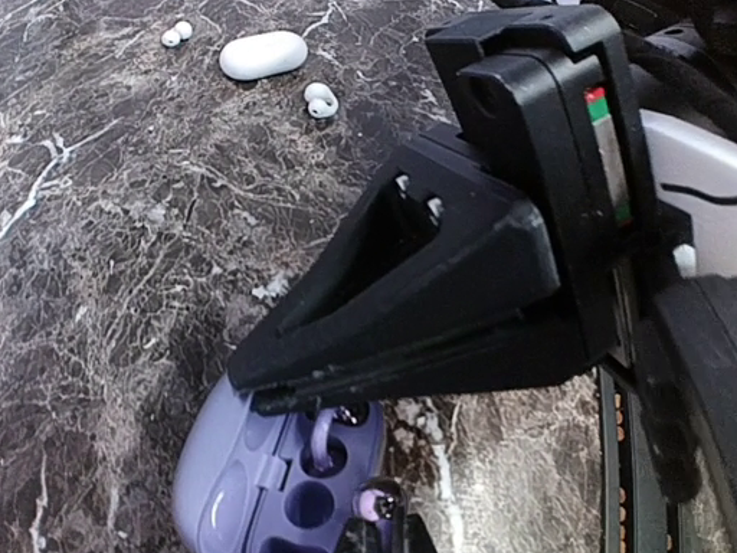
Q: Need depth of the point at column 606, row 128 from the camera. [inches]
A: I'd say 3.2 inches.
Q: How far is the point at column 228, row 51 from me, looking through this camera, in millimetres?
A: Roughly 321 millimetres from the viewpoint.
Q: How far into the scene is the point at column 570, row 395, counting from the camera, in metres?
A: Maybe 0.224 metres.
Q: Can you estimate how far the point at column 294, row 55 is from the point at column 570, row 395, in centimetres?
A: Best guess: 29.1 centimetres.
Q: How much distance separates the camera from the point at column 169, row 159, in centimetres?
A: Roughly 27.4 centimetres from the viewpoint.
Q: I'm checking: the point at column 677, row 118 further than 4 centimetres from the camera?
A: yes
